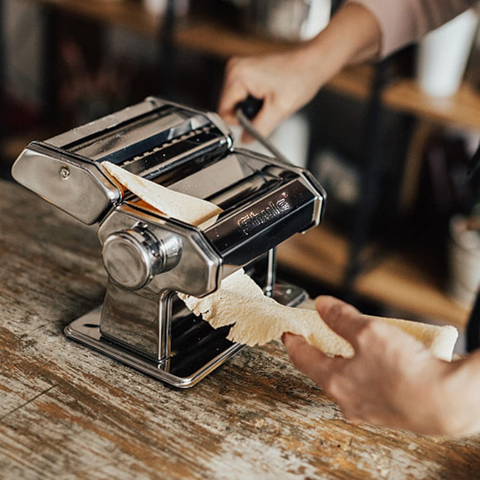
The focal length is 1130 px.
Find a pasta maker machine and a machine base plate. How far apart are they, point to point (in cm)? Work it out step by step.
Pasta maker machine: at (168, 240), depth ~ 77.6 cm
Machine base plate: at (183, 358), depth ~ 85.0 cm
Gap in the image plane ~ 8.9 cm
Depth gap = 85.0 - 77.6 = 7.4 cm
Total distance = sqrt(gap in the image plane**2 + depth gap**2) = sqrt(8.9**2 + 7.4**2) = 11.6 cm
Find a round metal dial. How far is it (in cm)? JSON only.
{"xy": [138, 256], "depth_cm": 77.2}
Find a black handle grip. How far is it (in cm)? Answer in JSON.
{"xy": [250, 106], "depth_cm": 104.0}
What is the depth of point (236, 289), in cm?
84.1
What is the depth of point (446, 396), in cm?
70.6
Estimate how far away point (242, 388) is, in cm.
83.5
